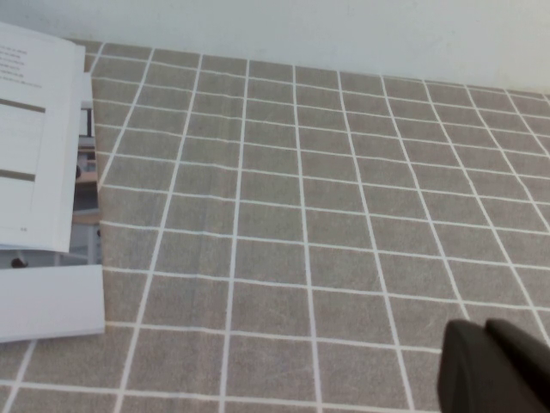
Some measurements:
Q1. Answer this for the image: the book at <51, 302> closer to the camera than point <221, 224>?
A1. yes

Q2. Any idea how far the book at <51, 302> is from point <221, 224>? (in inches) Answer in a sentence.
A2. Measured point to point, the book at <51, 302> and point <221, 224> are 4.8 in apart.

Q3. Tell me the distance from the viewpoint to point <220, 87>. (in inches) Answer in a sentence.
A3. The estimated depth of point <220, 87> from the camera is 20.0 in.

Q4. What depth does the camera see point <532, 49> at? (in inches) Answer in a sentence.
A4. In this image, the depth of point <532, 49> is roughly 22.5 in.

Q5. Determine whether point <259, 106> or point <190, 366> is closer to the camera. Answer in a sentence.
A5. Of point <259, 106> and point <190, 366>, the lower depth value goes to point <190, 366>.

Q6. Point <271, 66> is how far from the camera? (in inches) Answer in a sentence.
A6. The z-distance from the camera to point <271, 66> is 22.0 in.

Q7. depth from camera for point <174, 248>
(in inches) Answer in a sentence.
A7. The distance from the camera to point <174, 248> is 13.1 in.

Q8. Q: distance between point <271, 66> and point <259, 106>? (in inches) Answer in a sentence.
A8. Point <271, 66> and point <259, 106> sit about 3.5 in from each other.

